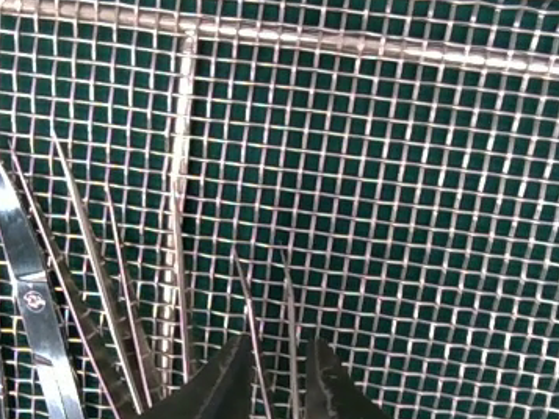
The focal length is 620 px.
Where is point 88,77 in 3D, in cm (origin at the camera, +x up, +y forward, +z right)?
(3.3, 16.1, -4.8)

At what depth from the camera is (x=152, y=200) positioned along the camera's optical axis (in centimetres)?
16.4

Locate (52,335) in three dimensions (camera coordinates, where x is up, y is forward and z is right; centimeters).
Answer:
(-3.5, 17.0, -6.3)

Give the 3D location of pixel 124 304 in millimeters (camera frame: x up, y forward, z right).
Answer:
(-26, 169, -43)

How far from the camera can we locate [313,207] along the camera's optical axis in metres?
0.159

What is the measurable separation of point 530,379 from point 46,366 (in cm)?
13.5

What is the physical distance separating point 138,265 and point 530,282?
4.09 inches

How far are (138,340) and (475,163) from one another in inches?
4.01

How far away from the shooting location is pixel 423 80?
0.151m

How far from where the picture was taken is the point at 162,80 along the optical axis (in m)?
0.159

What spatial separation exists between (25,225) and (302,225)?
0.241 ft

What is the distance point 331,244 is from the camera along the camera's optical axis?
0.524 ft

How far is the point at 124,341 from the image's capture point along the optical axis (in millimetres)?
170

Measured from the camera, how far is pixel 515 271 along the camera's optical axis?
0.512 feet

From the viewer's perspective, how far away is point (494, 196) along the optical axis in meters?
0.153

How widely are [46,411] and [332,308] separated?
92mm

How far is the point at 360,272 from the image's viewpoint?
0.527ft

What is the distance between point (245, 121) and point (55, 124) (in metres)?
0.050
